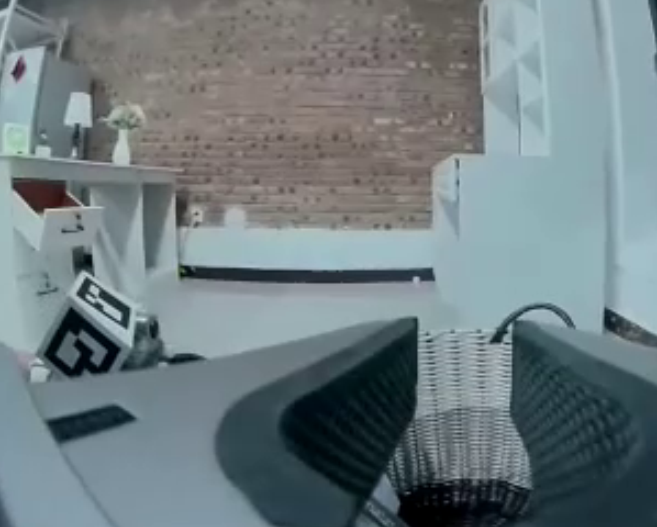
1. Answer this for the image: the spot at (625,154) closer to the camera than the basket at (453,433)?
no
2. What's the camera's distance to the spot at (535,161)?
0.98 m
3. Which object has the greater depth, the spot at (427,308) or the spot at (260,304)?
the spot at (260,304)
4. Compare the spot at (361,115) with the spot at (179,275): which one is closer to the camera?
the spot at (361,115)
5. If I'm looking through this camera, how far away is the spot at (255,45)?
2.18 m
